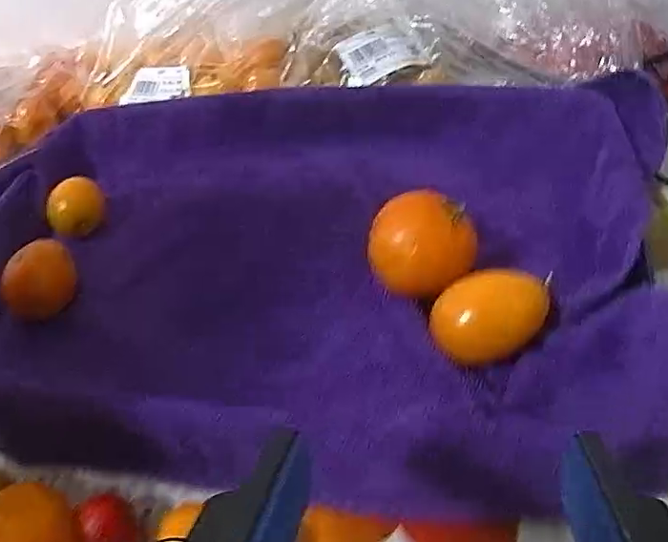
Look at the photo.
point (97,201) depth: 31 cm
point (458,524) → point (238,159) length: 24 cm
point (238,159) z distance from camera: 34 cm
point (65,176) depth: 34 cm
